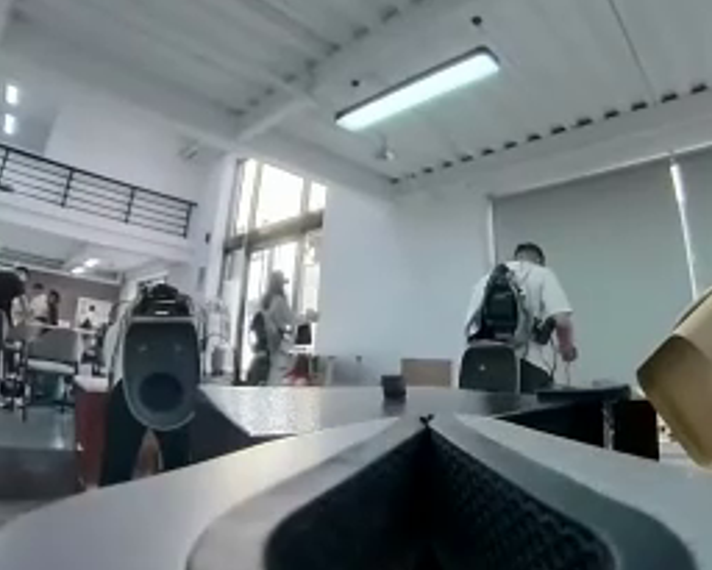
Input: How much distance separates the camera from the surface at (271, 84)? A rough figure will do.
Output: 2.83 metres
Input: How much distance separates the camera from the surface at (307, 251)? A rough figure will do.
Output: 4.96 metres
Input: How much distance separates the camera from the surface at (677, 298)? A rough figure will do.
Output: 2.76 metres
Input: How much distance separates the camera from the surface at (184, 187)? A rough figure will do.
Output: 4.94 metres
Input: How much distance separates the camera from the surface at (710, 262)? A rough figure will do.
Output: 2.58 metres
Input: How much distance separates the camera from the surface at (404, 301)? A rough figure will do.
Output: 4.33 metres
